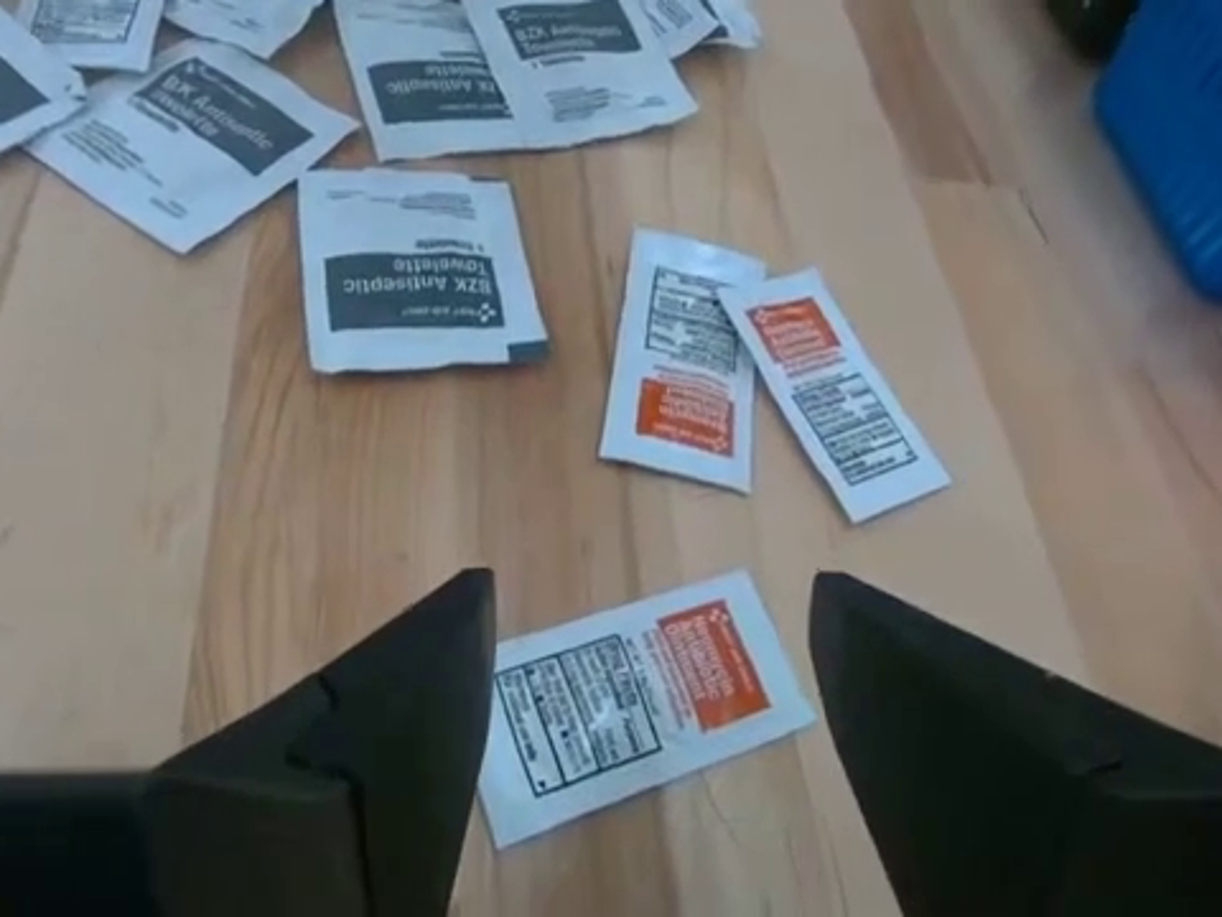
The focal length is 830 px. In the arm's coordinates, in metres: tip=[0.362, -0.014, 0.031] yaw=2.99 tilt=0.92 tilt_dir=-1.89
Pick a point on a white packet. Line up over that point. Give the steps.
White packet: at (653, 689)
Where the gripper would land: (582, 692)
Error right in the image ≈ 0.013 m
Error up in the image ≈ 0.001 m
Image right, in the arm's axes = (cos(yaw), sin(yaw)) = (cos(2.99), sin(2.99)) = (-0.989, 0.151)
Image up, in the arm's axes = (-sin(yaw), cos(yaw)) = (-0.151, -0.989)
Move = error right × image right + error up × image up = 0.013 × (-0.989, 0.151) + 0.001 × (-0.151, -0.989) = (-0.013, 0.001) m
Target = tip + move = (0.362, -0.014) + (-0.013, 0.001) = (0.349, -0.013) m
Distance to move = √((-0.013)² + 0.001²) = 0.013 m
Lined up before moving (within 0.02 m)? 0.013 < 0.02, so yes
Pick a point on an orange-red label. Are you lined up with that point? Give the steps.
Orange-red label: at (703, 638)
Where the gripper would land: (582, 692)
Error right in the image ≈ 0.024 m
Error up in the image ≈ 0.012 m
Image right, in the arm's axes = (cos(yaw), sin(yaw)) = (cos(2.99), sin(2.99)) = (-0.989, 0.151)
Image up, in the arm's axes = (-sin(yaw), cos(yaw)) = (-0.151, -0.989)
Move = error right × image right + error up × image up = 0.024 × (-0.989, 0.151) + 0.012 × (-0.151, -0.989) = (-0.026, -0.008) m
Target = tip + move = (0.362, -0.014) + (-0.026, -0.008) = (0.336, -0.022) m
Distance to move = √((-0.026)² + (-0.008)²) = 0.027 m
Lined up (within 0.02 m)? 0.027 ≥ 0.02, so no
